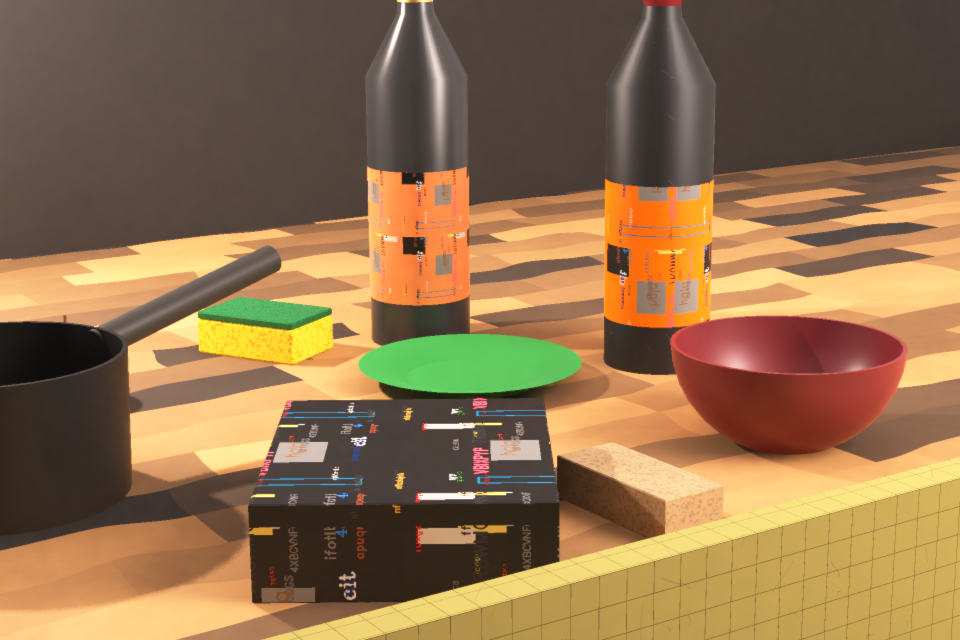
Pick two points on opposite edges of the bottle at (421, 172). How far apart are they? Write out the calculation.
True span ≈ 8.6 cm
Endpoints: (368, 173), (468, 172)
Span in the image = √((468 - 368)² + (173 - 172)²) = 100 px
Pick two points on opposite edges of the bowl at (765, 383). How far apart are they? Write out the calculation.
True span ≈ 14.8 cm
Endpoints: (679, 381), (896, 388)
Span in the image = √((896 - 679)² + (388 - 381)²) = 217 px
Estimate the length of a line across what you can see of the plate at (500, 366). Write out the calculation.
True span ≈ 17.7 cm
Endpoints: (358, 366), (579, 366)
Span in the image = 579 - 358 = 221 px
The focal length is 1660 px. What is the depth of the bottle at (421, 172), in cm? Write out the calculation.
Depth = focal length × true span / span in the image = 1660 × 8.6 / 100 = 142.8 cm
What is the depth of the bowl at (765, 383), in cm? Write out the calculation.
Depth = focal length × true span / span in the image = 1660 × 14.8 / 217 = 113.2 cm
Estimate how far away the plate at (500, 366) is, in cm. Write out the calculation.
Depth = focal length × true span / span in the image = 1660 × 17.7 / 221 = 133.0 cm
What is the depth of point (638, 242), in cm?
133.8
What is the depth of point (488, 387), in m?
1.314
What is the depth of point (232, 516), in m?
1.051
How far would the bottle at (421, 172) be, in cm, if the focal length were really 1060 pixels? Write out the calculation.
Depth = focal length × true span / span in the image = 1060 × 8.6 / 100 = 91.2 cm
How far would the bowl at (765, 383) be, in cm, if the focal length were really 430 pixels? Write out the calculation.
Depth = focal length × true span / span in the image = 430 × 14.8 / 217 = 29.3 cm
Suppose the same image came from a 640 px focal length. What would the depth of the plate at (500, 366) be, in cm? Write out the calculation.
Depth = focal length × true span / span in the image = 640 × 17.7 / 221 = 51.3 cm
